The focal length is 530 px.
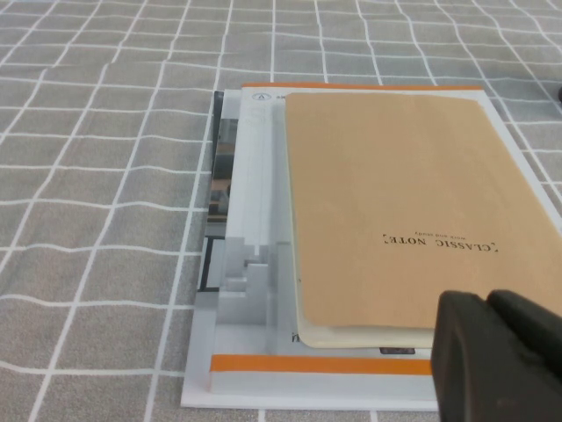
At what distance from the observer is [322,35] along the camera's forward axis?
580 mm

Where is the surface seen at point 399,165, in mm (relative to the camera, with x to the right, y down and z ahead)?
(72, -31, 327)

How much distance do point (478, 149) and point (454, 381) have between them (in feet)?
0.90

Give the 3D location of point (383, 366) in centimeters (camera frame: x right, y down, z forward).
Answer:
(4.4, 6.5, 23.3)

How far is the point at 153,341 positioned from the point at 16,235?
0.12 metres

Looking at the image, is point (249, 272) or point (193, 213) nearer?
point (249, 272)

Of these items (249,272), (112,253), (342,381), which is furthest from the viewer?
(112,253)

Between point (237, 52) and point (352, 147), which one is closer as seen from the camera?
point (352, 147)

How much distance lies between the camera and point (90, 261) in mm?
308

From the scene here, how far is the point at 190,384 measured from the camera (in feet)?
0.80

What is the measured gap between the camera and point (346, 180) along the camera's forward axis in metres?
0.31

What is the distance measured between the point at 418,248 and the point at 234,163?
0.14 meters

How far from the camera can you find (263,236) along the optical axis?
0.29m

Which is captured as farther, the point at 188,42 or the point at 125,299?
the point at 188,42

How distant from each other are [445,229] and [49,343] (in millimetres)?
208

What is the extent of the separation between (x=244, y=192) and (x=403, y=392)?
150mm

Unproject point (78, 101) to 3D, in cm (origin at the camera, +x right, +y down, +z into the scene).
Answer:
(-17.1, -9.7, 45.1)

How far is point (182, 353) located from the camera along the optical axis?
0.854 ft

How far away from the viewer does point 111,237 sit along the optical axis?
0.32 meters

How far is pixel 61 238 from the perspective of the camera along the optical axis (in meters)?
0.32

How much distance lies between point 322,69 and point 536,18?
0.30m

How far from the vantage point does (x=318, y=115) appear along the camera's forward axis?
37.5 cm

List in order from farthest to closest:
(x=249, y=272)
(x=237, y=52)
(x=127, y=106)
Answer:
(x=237, y=52) → (x=127, y=106) → (x=249, y=272)
